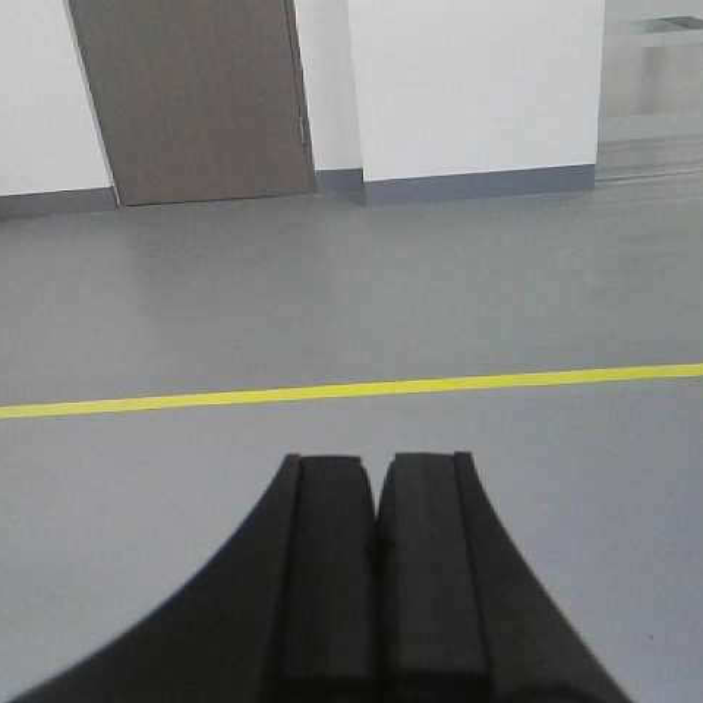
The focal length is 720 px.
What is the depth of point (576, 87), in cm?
273.3
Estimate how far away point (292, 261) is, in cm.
251.1
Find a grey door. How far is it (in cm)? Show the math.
Position in the image: (196, 94)
Edge pixels: (94, 103), (303, 90)
Size in the image = √((303 − 94)² + (103 − 90)²) = 209 px
Real size ≈ 88.3 cm
Depth = focal length × real size ÷ size in the image = 720 × 88.3 ÷ 209 = 304.2 cm
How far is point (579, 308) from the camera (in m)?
2.025
